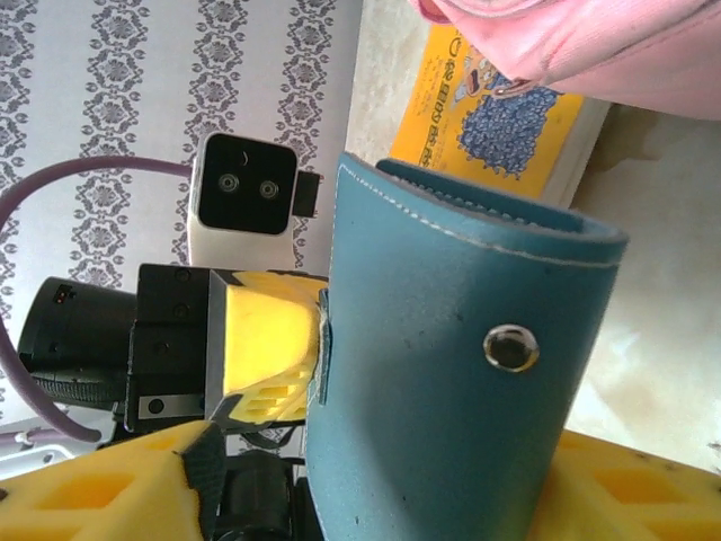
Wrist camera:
Picture a shutter sliding up over the image from the bottom. Which gets covered first: the blue pouch at column 451, row 373 or the yellow book at column 496, row 125? Answer: the blue pouch
Which of the blue pouch at column 451, row 373 or the yellow book at column 496, row 125 has the larger y coordinate if y increases downward in the image? Answer: the blue pouch
